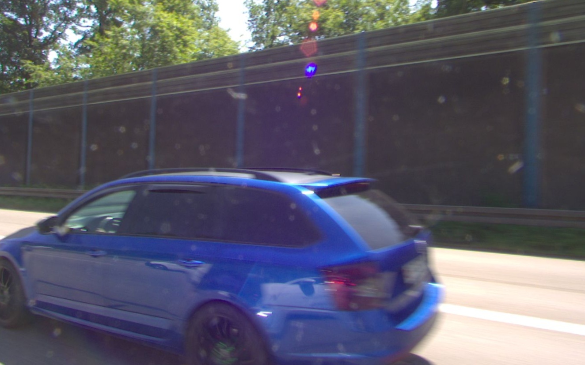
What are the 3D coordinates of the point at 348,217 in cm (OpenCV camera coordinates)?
(32, 20, 257)

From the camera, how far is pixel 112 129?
1665 cm

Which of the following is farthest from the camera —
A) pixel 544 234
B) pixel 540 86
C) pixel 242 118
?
pixel 242 118

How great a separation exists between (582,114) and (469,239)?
3488mm

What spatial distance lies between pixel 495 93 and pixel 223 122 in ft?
26.0

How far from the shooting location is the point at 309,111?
12.3 meters

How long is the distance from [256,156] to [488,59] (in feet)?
22.3

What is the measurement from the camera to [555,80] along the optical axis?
30.9ft

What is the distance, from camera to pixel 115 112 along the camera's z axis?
54.3 ft

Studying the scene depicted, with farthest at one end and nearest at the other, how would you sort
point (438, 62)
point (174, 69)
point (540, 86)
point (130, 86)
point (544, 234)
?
1. point (130, 86)
2. point (174, 69)
3. point (438, 62)
4. point (540, 86)
5. point (544, 234)

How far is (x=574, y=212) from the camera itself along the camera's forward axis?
30.3ft

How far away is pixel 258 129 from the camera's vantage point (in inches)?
519

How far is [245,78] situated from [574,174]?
907 centimetres

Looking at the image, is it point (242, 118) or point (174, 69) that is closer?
point (242, 118)

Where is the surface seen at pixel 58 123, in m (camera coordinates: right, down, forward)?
(-10.20, -2.46, 18.47)

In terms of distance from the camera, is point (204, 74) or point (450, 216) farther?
point (204, 74)

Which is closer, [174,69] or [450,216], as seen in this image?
[450,216]

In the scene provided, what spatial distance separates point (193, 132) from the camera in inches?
574

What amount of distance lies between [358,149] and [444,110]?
237 centimetres

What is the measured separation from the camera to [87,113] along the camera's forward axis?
57.5 ft

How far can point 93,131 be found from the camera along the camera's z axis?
1721 cm

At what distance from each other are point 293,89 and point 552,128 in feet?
21.5

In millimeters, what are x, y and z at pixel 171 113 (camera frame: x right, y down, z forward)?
(-4276, -2344, 15095)
